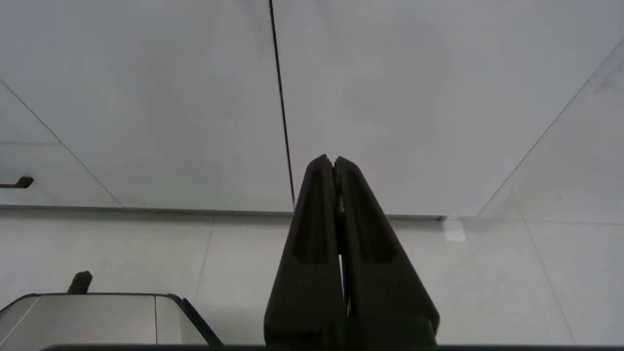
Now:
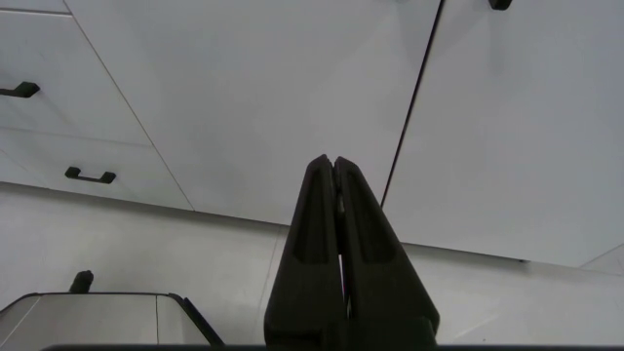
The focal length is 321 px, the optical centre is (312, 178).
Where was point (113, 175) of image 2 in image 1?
[31, 180]
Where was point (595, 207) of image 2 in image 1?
[469, 155]
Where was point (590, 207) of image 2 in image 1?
[465, 156]
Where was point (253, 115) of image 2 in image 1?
[141, 100]
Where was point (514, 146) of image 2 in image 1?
[378, 104]
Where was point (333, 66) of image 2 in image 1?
[194, 43]
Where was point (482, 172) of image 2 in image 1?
[362, 132]
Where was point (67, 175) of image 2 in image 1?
out of view
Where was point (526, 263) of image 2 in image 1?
[442, 222]
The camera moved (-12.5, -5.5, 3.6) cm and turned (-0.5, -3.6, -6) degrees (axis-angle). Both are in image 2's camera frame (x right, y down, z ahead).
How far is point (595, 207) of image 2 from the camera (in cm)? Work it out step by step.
Same point in image 1: (469, 155)
Lens distortion: small
With the camera's turn undone = (469, 155) rotated by (0.5, 3.6, 6) degrees = (497, 170)
Shift in x = 497 - 595 = -98 px
Pixels from centre = 497 - 312 = 185 px
Depth = (focal length * move right - pixels from centre * move ahead) / shift = (321 * (-12.5) - 185 * 3.6) / (-98) = (-4012.5 - 666) / (-98) = -4678.5 / (-98) = 47.7 cm
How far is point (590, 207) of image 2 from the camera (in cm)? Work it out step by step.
Same point in image 1: (465, 156)
Lens distortion: small
With the camera's turn undone = (465, 156) rotated by (0.5, 3.6, 6) degrees = (492, 170)
Shift in x = 492 - 590 = -98 px
Pixels from centre = 492 - 312 = 180 px
Depth = (focal length * move right - pixels from centre * move ahead) / shift = (321 * (-12.5) - 180 * 3.6) / (-98) = (-4012.5 - 648) / (-98) = -4660.5 / (-98) = 47.6 cm
